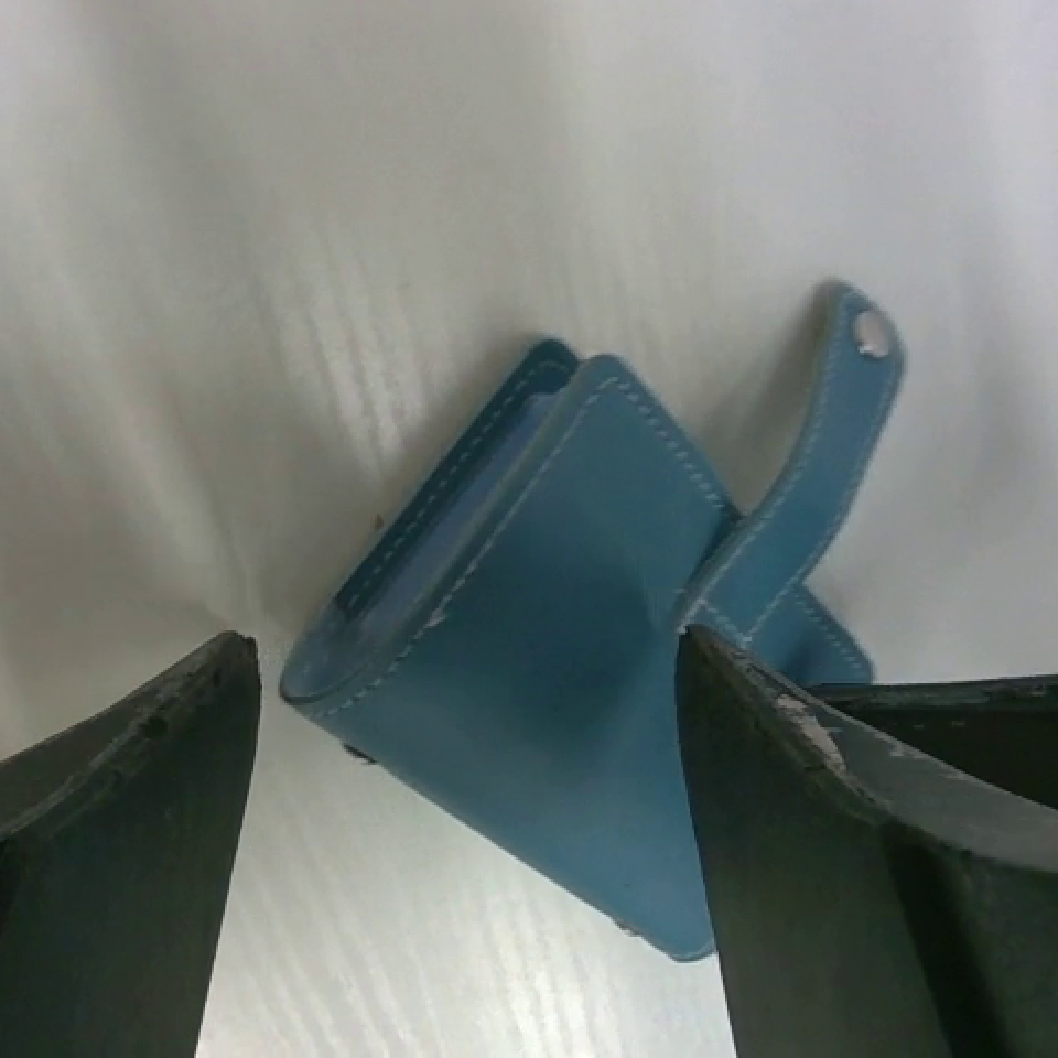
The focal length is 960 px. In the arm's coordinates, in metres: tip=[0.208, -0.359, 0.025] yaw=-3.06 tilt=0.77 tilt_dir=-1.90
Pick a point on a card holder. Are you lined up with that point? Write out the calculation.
Card holder: pixel (483, 660)
Spot straight below the gripper: (463, 650)
Offset right in the image: about 0.003 m
Offset up in the image: about -0.001 m
Image right, in the arm's axes = (cos(yaw), sin(yaw)) = (cos(-3.06), sin(-3.06)) = (-0.997, -0.082)
Image up, in the arm's axes = (-sin(yaw), cos(yaw)) = (0.082, -0.997)
Move = offset right * image right + offset up * image up = 0.003 * (-0.997, -0.082) + (-0.001) * (0.082, -0.997) = (-0.003, 0.001) m
Target = tip + move = (0.208, -0.359) + (-0.003, 0.001) = (0.205, -0.358) m
Distance to move = sqrt((-0.003)^2 + 0.001^2) = 0.003 m
Lined up (within 0.02 m)? 0.003 < 0.02, so yes
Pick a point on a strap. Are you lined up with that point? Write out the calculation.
Strap: pixel (768, 552)
Spot straight below the gripper: (463, 650)
Offset right in the image: about 0.055 m
Offset up in the image: about 0.012 m
Image right, in the arm's axes = (cos(yaw), sin(yaw)) = (cos(-3.06), sin(-3.06)) = (-0.997, -0.082)
Image up, in the arm's axes = (-sin(yaw), cos(yaw)) = (0.082, -0.997)
Move = offset right * image right + offset up * image up = 0.055 * (-0.997, -0.082) + 0.012 * (0.082, -0.997) = (-0.054, -0.016) m
Target = tip + move = (0.208, -0.359) + (-0.054, -0.016) = (0.154, -0.375) m
Distance to move = sqrt((-0.054)^2 + (-0.016)^2) = 0.056 m
Lined up (within 0.02 m)? 0.056 >= 0.02, so no
